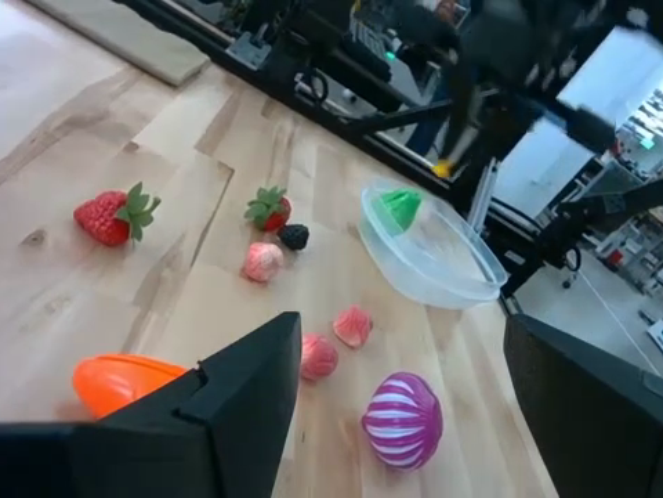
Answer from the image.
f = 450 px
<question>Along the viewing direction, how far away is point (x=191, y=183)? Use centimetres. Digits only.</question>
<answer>38.4</answer>
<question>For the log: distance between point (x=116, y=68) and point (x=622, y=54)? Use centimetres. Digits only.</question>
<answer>383.8</answer>
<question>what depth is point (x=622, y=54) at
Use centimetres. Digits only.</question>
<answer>318.7</answer>
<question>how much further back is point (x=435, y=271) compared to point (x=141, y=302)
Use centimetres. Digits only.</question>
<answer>18.0</answer>
